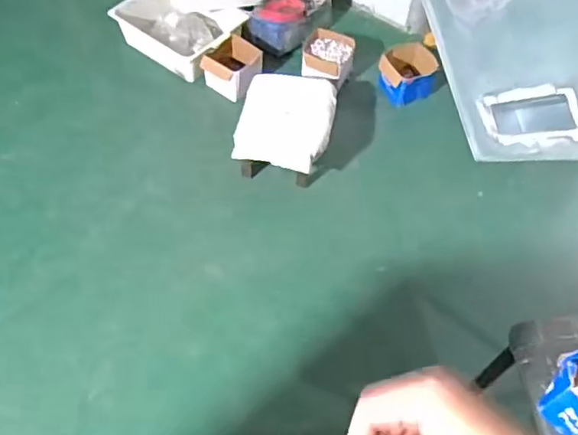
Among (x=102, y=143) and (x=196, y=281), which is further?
(x=102, y=143)

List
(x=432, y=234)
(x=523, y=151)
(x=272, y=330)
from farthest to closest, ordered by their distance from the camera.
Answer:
(x=432, y=234)
(x=272, y=330)
(x=523, y=151)

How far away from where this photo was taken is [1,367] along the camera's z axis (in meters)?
1.40

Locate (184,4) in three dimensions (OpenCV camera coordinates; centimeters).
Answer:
(-33.6, -68.6, 190.7)

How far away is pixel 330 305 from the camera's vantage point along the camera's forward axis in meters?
1.51

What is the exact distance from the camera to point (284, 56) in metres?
1.95

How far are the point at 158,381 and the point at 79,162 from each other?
2.276 ft

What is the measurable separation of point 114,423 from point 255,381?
0.33 m

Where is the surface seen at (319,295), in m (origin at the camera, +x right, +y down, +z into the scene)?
(0.077, 0.200, 1.513)

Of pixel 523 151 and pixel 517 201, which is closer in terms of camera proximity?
pixel 523 151

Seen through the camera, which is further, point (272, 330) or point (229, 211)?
point (229, 211)

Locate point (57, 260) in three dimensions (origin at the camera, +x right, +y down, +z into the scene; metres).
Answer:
(-0.603, 0.111, 1.542)

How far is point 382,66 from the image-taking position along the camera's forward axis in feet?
5.84

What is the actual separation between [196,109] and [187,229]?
39.6cm

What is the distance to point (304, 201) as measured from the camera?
62.86 inches

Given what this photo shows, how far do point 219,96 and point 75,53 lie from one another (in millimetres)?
537

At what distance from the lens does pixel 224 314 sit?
148.1 cm

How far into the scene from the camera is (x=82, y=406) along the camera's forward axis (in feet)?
4.38

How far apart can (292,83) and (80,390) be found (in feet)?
3.06

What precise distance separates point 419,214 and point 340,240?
0.779 feet

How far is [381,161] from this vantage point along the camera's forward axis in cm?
169.7

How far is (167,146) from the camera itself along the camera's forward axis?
5.664 ft

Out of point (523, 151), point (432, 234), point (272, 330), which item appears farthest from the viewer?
point (432, 234)
